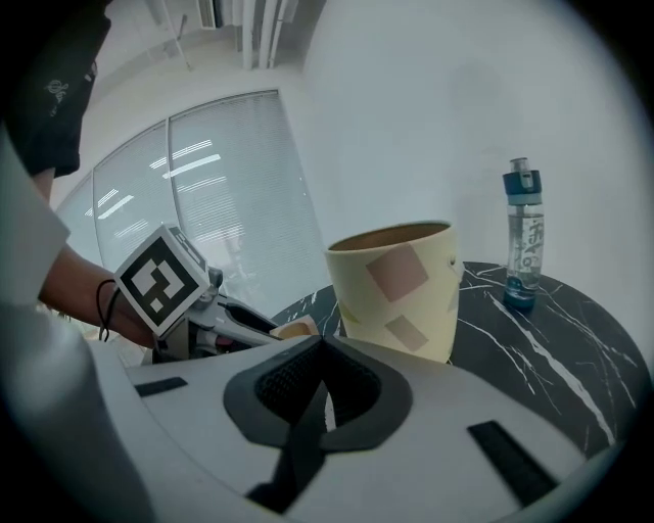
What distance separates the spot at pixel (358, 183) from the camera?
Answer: About 83.0cm
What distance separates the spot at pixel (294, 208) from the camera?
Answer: About 128.0cm
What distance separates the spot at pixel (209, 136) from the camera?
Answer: About 96.5cm
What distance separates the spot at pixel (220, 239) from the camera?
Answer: About 118.0cm
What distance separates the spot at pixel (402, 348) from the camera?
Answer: About 14.6cm
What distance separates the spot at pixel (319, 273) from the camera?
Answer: About 143.1cm
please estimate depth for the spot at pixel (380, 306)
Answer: About 14.2cm
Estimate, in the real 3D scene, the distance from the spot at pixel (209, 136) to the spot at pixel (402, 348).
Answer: About 184.4cm
